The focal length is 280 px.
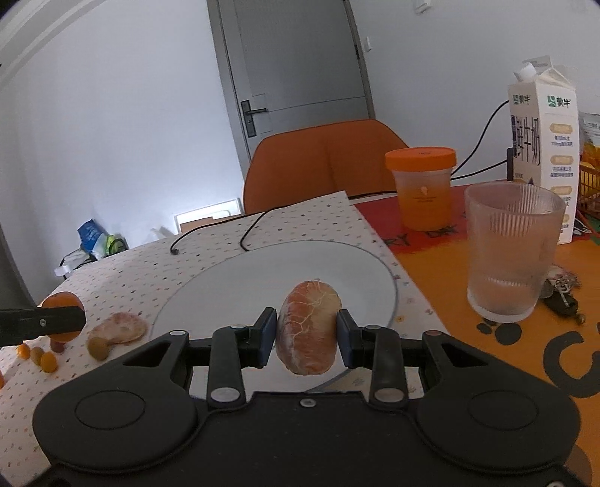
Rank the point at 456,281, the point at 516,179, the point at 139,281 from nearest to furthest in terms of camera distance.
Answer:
1. the point at 456,281
2. the point at 516,179
3. the point at 139,281

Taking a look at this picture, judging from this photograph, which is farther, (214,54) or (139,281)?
(214,54)

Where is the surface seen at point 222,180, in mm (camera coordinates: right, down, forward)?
(-537, -423, 1675)

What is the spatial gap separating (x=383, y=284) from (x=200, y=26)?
1.904 m

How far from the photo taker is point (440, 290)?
246mm

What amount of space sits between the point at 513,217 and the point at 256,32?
5.874 ft

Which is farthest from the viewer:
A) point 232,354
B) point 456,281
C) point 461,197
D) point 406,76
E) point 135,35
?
point 135,35

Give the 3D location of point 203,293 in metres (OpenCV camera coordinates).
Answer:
(-0.106, 0.047, 0.268)

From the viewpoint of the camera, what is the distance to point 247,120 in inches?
60.21

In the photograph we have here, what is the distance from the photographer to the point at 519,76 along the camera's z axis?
0.677 ft

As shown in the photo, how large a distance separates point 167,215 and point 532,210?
75.44 inches

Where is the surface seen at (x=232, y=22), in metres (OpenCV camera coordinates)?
(-0.465, -1.379, 1.256)

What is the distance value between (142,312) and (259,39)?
1.688 meters

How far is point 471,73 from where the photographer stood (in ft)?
2.088

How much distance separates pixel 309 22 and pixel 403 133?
3.048ft

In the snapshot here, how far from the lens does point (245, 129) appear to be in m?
1.548

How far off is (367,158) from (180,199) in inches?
54.69

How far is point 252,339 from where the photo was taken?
9.7 cm

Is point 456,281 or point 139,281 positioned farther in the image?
point 139,281

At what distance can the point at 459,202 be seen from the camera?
0.431 meters

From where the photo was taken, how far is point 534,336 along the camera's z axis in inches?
6.31

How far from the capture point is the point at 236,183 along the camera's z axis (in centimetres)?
169.1

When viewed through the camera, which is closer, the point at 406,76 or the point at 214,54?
the point at 406,76
